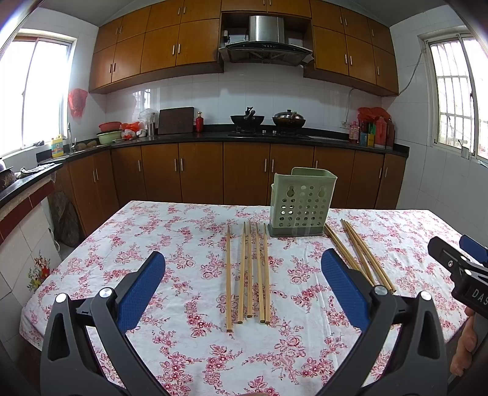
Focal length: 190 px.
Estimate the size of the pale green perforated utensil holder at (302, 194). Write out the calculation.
True size ≈ 15.5 cm
Edge pixels: (299, 236), (305, 167)
Size in pixels = √((305 − 299)² + (236 − 167)²) = 69 px
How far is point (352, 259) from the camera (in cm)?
31.6
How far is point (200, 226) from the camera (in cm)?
43.5
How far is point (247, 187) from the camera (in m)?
1.599
